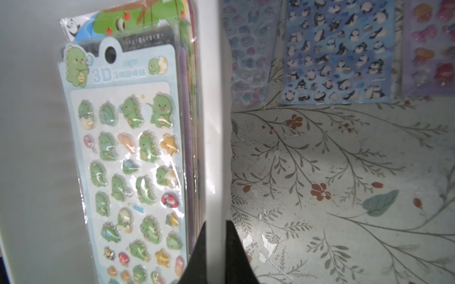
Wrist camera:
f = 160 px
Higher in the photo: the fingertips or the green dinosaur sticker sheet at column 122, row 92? the green dinosaur sticker sheet at column 122, row 92
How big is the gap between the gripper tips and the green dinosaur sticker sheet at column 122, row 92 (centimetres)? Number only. 12.1
